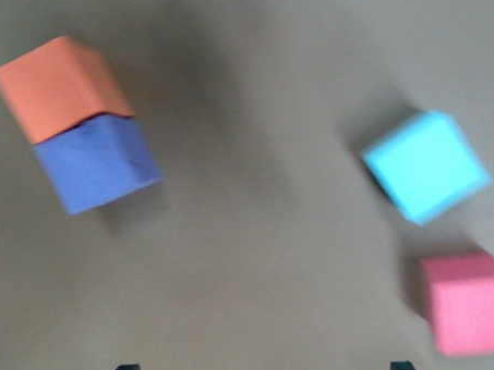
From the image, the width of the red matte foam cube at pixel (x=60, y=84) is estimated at 8.1 centimetres.
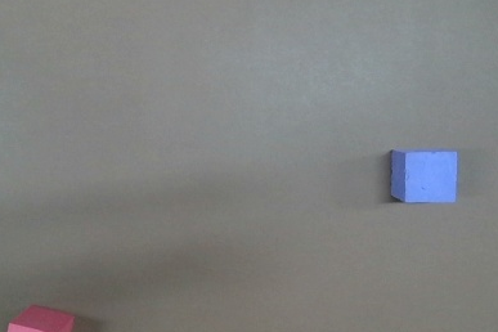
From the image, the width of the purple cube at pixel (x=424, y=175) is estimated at 7.1 centimetres.
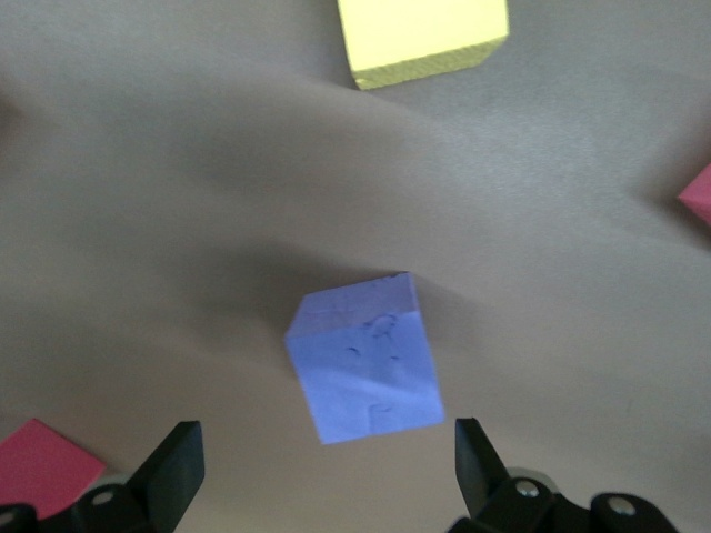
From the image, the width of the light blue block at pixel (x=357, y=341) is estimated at 6.1 centimetres.
